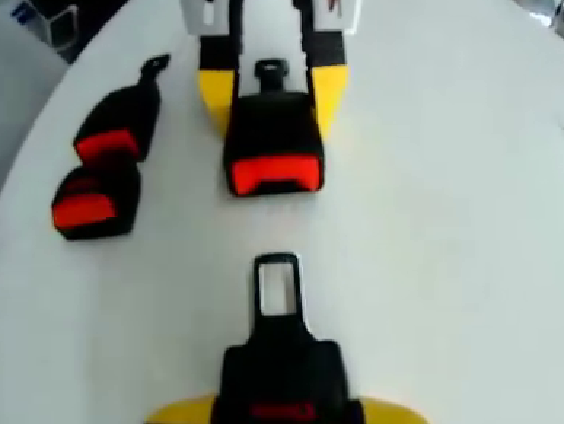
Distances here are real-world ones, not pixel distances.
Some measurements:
What's the as-the-crow-flies distance from the spot at pixel (213, 391) to the spot at pixel (507, 297)? roughly 0.164 m
Calculate the distance from the spot at pixel (252, 242) to the spot at pixel (101, 98). roughly 0.224 m
Seen from the camera, which is farther off, the spot at pixel (518, 367) or the spot at pixel (101, 98)? the spot at pixel (101, 98)
Is the spot at pixel (474, 82) nearer the camera than the spot at pixel (507, 297) is? Write 1 for yes and 0 for no. 0
Kindly provide the distance between the spot at pixel (414, 162) and the spot at pixel (474, 82). roughly 0.171 m
